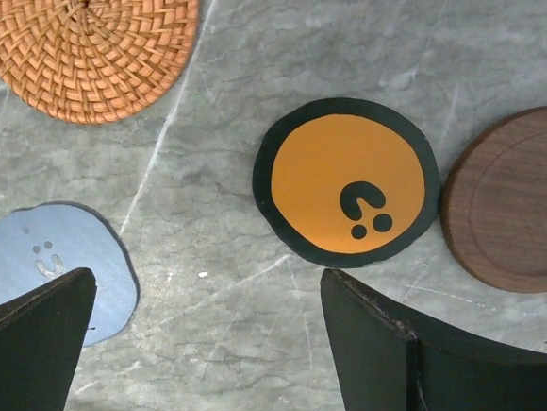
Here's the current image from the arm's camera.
> Were the photo reflected across its horizontal midline, where would the light blue disc coaster near <52, 238> end up, right or left? Answer in JSON.
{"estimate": "left"}
> Pushing the light blue disc coaster near <52, 238> leftward: does that bring it nearer the image centre? Answer in JSON.
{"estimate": "no"}
